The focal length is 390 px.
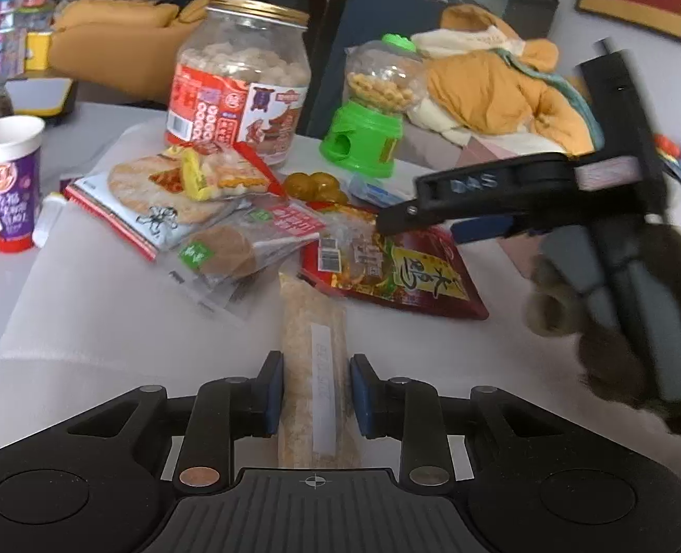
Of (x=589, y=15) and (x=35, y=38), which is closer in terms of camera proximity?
(x=589, y=15)

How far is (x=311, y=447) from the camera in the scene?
0.368 feet

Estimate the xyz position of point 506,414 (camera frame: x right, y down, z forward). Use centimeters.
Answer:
(4.0, 3.3, 8.4)

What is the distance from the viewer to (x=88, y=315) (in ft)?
0.508

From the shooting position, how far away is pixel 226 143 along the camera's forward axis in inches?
11.42

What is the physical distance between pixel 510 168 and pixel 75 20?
5.147ft

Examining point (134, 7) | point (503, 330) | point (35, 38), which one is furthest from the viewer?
point (35, 38)

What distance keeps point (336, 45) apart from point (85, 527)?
1.658 meters

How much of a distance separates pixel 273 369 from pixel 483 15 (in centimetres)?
162.2

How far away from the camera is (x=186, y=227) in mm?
208

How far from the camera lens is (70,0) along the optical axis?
2.151m

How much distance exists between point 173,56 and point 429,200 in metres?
1.380

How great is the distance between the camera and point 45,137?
1.637 ft

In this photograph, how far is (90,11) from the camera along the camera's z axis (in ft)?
3.113

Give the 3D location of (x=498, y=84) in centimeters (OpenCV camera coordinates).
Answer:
(46.1, -54.5, 95.9)

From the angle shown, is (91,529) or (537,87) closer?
(91,529)

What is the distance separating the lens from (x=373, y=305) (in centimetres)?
23.2

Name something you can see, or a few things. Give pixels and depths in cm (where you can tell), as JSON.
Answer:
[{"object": "flat cracker bag", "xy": [160, 190], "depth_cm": 21.9}, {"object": "red pouch", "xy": [395, 263], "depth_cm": 25.0}, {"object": "clear wrapped biscuit pack", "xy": [230, 249]}, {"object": "green candy dispenser", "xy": [372, 107], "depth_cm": 37.3}, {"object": "tabletop", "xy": [104, 311], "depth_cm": 16.1}]
